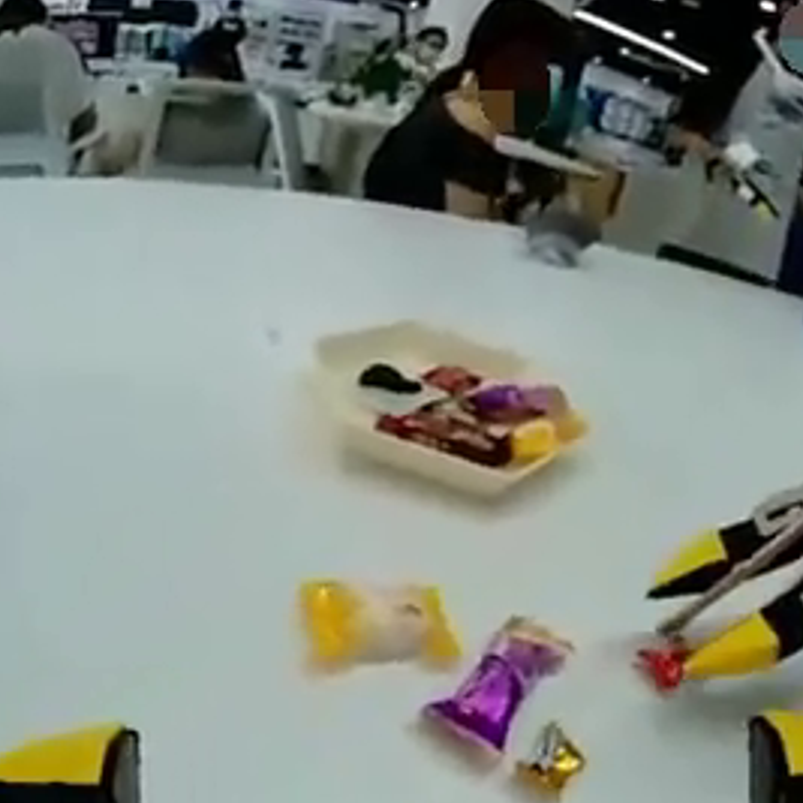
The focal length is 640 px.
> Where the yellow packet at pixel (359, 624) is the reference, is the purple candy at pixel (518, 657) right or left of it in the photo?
Right.
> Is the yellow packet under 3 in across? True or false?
True.
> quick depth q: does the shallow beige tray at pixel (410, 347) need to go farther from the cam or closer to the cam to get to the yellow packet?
Closer.
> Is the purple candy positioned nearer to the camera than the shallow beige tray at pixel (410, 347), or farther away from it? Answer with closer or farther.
Closer.
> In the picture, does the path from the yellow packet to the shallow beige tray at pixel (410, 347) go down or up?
Up.
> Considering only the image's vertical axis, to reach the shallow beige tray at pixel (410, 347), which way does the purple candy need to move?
Up.
